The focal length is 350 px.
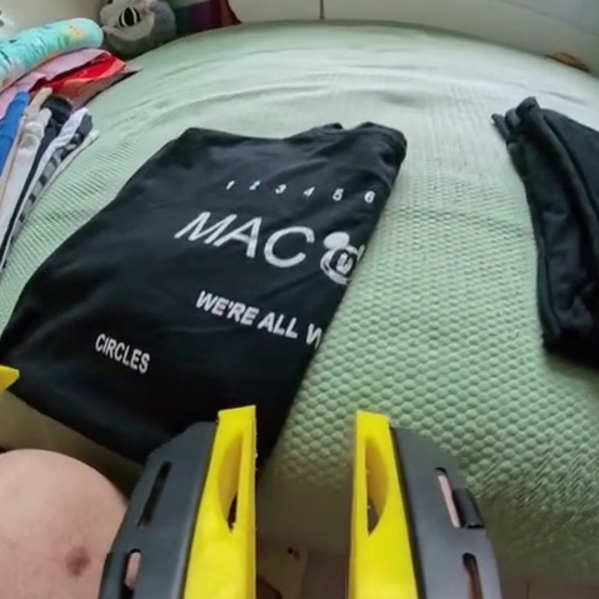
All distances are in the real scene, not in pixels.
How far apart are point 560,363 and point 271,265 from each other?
0.203 m

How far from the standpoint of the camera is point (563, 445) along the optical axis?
0.158 metres

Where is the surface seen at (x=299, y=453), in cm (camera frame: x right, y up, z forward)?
(0.0, -8.7, 18.6)

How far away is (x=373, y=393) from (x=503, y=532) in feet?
0.398

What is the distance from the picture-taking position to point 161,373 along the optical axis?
0.214 m

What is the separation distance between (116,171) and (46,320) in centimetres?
24.7

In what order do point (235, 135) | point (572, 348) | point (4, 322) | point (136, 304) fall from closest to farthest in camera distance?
point (572, 348) < point (136, 304) < point (4, 322) < point (235, 135)

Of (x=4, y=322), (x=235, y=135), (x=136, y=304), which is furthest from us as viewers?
(x=235, y=135)

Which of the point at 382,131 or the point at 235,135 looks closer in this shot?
the point at 382,131

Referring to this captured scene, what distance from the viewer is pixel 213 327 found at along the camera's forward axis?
22.4 cm

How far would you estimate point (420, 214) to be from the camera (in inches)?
11.67

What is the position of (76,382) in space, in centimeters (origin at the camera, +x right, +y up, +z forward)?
(-16.6, -4.9, 22.7)

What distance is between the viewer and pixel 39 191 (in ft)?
1.413

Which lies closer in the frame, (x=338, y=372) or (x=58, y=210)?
(x=338, y=372)

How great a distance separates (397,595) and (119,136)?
644 mm

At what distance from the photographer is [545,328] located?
0.199 metres

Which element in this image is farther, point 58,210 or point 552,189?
point 58,210

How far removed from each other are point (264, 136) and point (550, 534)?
18.73 inches

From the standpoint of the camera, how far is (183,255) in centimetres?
26.6

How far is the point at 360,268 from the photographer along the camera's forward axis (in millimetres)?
257

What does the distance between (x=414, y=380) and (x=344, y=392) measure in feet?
0.138

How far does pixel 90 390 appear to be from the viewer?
0.728 ft

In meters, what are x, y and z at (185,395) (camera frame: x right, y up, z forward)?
(-0.072, -0.056, 0.205)
